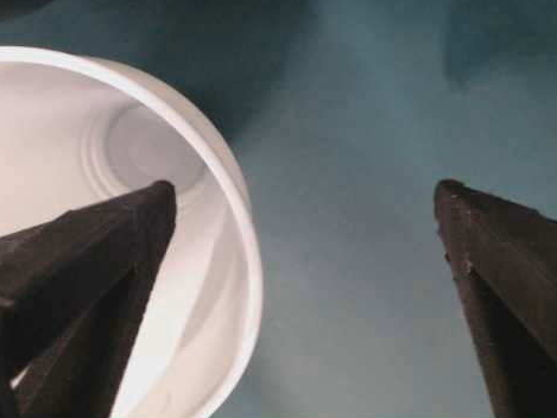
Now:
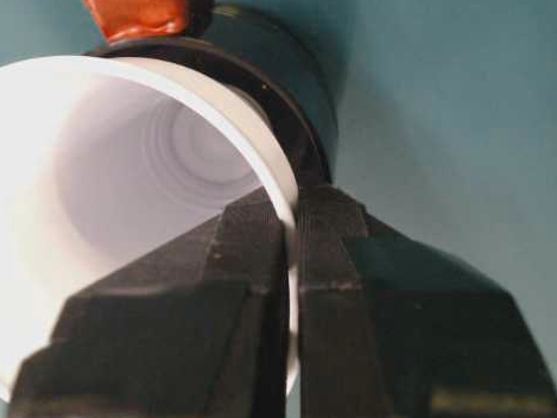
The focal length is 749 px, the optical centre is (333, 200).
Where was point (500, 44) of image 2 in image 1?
out of view
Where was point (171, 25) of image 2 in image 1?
out of view
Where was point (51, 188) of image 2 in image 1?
out of view
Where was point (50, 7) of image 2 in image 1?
out of view
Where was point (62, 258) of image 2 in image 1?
out of view
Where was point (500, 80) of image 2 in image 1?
out of view
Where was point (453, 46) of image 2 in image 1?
out of view
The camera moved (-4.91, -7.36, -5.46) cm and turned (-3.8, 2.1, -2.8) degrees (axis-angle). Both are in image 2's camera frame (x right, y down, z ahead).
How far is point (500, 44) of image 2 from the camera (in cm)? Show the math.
Same point in image 1: out of view, so can't triangulate
Depth ≈ 21.8 cm
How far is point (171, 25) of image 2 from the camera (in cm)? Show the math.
Same point in image 1: out of view, so can't triangulate
Depth ≈ 15.5 cm
